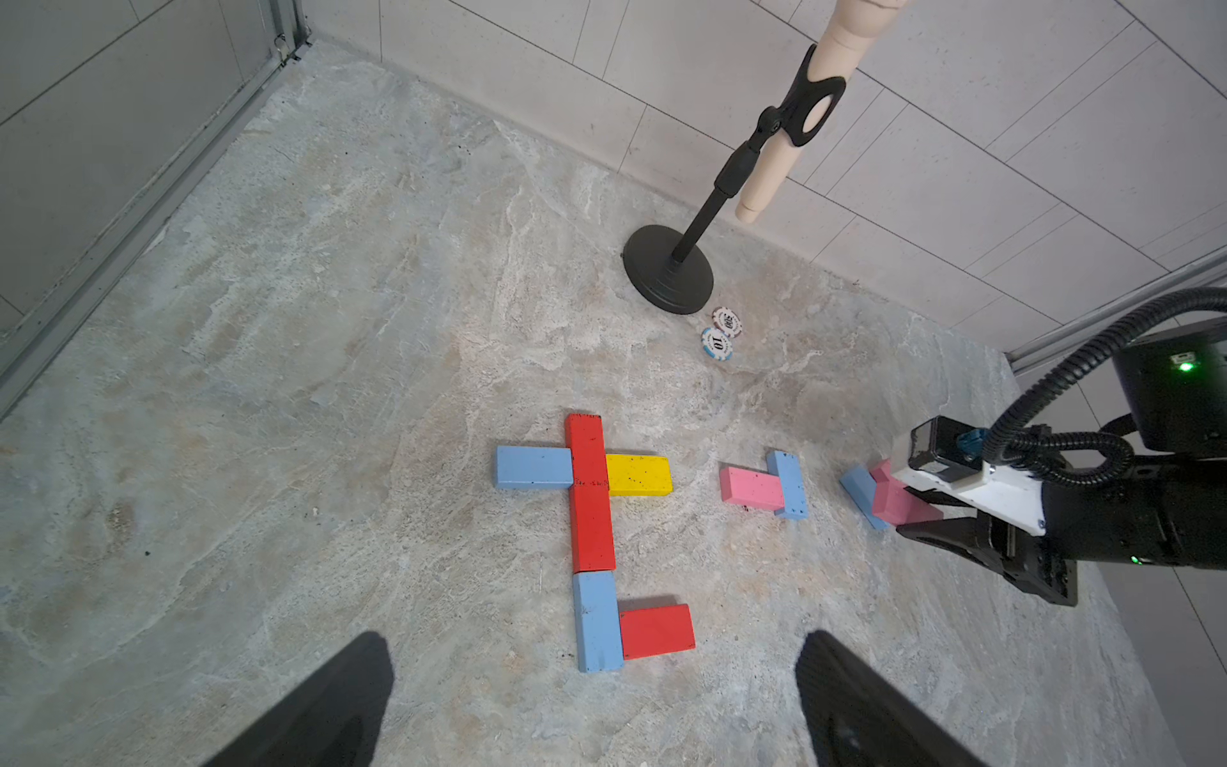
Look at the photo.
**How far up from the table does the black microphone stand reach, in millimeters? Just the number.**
203

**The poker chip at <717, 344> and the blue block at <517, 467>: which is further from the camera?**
poker chip

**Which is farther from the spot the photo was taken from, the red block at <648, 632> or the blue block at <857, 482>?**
blue block

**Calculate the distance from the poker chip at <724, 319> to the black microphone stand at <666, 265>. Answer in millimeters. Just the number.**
91

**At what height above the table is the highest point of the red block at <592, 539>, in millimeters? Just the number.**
16

